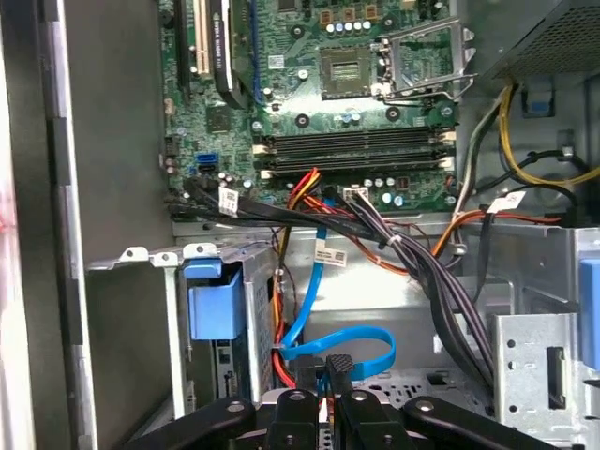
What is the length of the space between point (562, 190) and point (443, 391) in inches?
6.95

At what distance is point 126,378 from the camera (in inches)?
9.39

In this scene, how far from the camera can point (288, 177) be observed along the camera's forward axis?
1.020 feet

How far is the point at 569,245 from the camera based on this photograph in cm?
16.4

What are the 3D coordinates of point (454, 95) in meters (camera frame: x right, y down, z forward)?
(0.125, -0.107, 0.295)

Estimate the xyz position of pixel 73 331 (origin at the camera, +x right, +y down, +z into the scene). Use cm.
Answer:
(-10.7, 4.9, 17.6)

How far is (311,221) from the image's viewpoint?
9.92 inches

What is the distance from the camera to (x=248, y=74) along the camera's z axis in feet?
0.94

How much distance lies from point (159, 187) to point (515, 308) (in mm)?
270

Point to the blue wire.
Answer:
(364, 331)

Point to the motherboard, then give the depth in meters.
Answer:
(357, 104), 0.308 meters

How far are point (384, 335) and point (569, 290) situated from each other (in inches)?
3.46

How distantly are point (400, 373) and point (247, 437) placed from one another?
0.26 metres

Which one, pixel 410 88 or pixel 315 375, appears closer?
pixel 315 375

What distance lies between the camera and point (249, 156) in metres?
0.32

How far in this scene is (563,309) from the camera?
0.17 meters

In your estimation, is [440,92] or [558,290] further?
[440,92]

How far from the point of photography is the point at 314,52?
30.9cm
